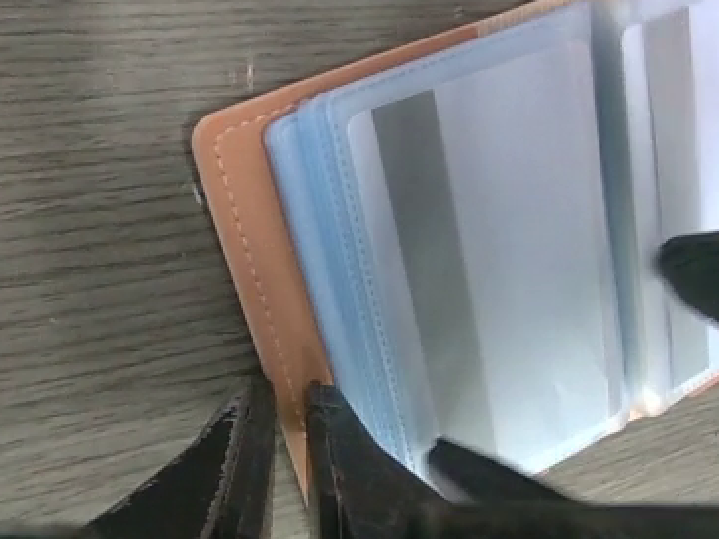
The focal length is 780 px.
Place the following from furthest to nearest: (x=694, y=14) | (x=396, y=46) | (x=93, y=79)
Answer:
(x=694, y=14) > (x=396, y=46) > (x=93, y=79)

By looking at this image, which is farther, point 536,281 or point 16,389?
point 536,281

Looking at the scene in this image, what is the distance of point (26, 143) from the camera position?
4.77 inches

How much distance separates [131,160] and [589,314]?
10.3cm

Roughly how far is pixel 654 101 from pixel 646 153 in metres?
0.01

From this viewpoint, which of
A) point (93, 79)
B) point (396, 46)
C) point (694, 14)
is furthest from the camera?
point (694, 14)

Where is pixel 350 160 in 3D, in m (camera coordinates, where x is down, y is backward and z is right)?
(-0.020, -0.142, -0.002)

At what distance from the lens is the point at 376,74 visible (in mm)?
144

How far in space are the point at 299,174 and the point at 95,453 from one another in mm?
63

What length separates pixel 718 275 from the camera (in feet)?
0.52

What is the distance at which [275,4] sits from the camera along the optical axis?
13.4 cm

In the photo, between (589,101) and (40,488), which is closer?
(40,488)

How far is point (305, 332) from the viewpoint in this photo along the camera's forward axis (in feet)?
0.48

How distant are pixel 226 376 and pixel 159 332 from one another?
16mm

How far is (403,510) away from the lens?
8.5 cm

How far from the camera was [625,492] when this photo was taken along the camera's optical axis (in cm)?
20.7

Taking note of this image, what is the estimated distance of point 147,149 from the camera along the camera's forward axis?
13.0 cm

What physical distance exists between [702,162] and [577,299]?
1.65 inches

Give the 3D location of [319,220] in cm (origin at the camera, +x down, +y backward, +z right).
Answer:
(-0.9, -14.2, -0.8)

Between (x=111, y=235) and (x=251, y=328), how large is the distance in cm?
3.1

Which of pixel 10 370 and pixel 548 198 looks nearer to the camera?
pixel 10 370

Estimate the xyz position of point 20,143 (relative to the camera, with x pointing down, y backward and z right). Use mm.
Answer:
(-20, -121, -54)

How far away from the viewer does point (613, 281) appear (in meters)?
0.17
